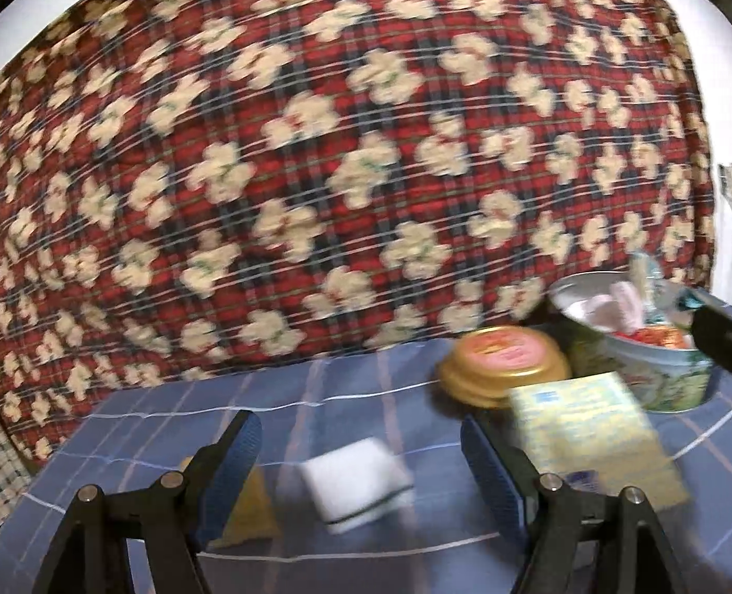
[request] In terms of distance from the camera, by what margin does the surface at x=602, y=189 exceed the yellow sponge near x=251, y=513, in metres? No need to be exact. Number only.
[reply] 0.22
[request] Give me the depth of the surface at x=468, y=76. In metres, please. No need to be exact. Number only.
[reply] 0.30
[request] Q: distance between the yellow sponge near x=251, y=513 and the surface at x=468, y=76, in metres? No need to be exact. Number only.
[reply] 0.46
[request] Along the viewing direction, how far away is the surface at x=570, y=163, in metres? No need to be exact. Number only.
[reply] 0.35
